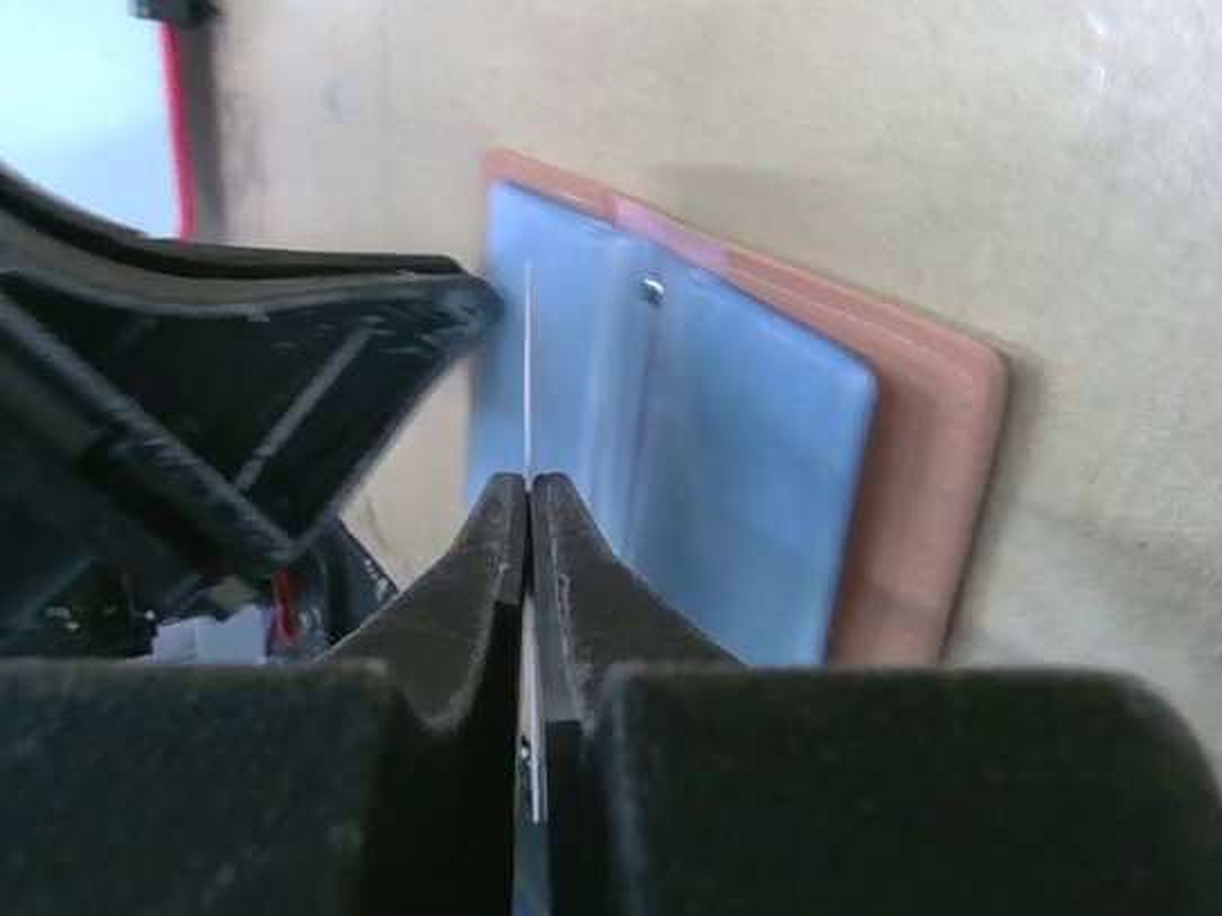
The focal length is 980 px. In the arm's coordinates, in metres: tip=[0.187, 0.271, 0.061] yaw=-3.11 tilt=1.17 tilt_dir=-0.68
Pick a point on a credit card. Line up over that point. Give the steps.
Credit card: pixel (529, 365)
Where the gripper would land: (764, 445)
Gap right in the image ≈ -0.085 m
Gap up in the image ≈ -0.003 m
Image right, in the arm's axes = (cos(yaw), sin(yaw)) = (cos(-3.11), sin(-3.11)) = (-1.000, -0.032)
Image up, in the arm's axes = (-sin(yaw), cos(yaw)) = (0.032, -1.000)
Move = gap right × image right + gap up × image up = -0.085 × (-1.000, -0.032) + (-0.003) × (0.032, -1.000) = (0.085, 0.006) m
New position = tip + move = (0.187, 0.271) + (0.085, 0.006) = (0.272, 0.277) m
Length of the move = √(0.085² + 0.006²) = 0.085 m
Already lined up (within 0.02 m)? 0.085 ≥ 0.02, so no
